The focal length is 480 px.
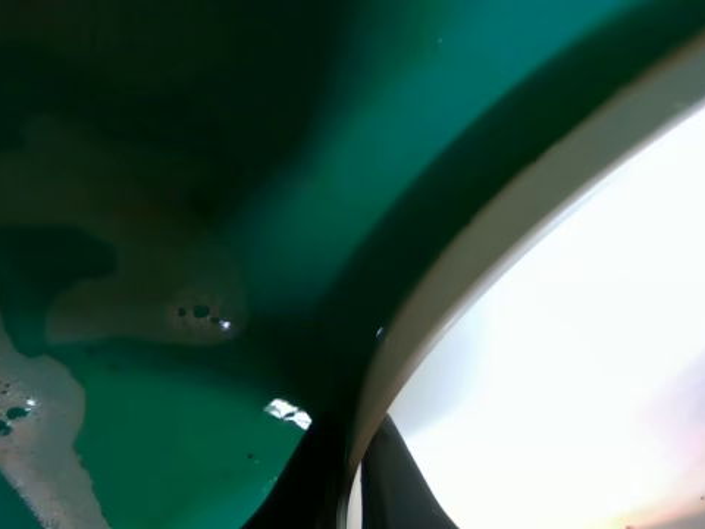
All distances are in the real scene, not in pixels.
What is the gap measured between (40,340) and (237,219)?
39 mm

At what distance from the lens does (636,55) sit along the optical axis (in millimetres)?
68

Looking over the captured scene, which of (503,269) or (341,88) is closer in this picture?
(341,88)

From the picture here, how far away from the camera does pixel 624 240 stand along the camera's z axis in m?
0.084

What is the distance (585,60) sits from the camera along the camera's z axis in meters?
0.066

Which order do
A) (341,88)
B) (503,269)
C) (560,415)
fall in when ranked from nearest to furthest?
1. (341,88)
2. (503,269)
3. (560,415)

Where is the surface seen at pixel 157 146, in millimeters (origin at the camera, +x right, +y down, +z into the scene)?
(-25, -15, 62)

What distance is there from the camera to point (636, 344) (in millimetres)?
102

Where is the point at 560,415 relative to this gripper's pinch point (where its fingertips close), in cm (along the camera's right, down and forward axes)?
(5.0, 0.1, 1.5)

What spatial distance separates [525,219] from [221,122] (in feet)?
0.163

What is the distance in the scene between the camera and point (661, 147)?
2.99 inches

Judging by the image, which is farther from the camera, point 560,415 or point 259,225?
point 560,415

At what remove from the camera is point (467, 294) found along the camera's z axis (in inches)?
3.28

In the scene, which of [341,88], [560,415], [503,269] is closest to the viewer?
[341,88]

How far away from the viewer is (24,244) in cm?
6.6

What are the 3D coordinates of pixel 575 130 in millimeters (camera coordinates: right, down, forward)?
(34, -20, 72)

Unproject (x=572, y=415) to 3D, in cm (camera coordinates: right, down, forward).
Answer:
(5.1, 3.5, 11.1)

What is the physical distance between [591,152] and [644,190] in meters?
0.014

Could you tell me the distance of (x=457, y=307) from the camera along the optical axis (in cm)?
8.4

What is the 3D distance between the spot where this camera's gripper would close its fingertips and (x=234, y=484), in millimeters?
35

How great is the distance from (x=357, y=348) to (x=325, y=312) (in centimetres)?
1.0

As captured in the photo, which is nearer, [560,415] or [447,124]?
[447,124]

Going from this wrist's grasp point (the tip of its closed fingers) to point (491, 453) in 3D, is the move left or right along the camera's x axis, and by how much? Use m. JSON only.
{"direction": "right", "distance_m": 0.035}

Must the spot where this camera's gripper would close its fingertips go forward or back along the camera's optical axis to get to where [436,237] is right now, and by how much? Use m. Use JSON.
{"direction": "back", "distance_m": 0.018}

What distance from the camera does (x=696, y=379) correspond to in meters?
0.113

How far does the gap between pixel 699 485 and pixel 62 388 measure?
16.9 cm

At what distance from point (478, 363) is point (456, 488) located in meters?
0.045
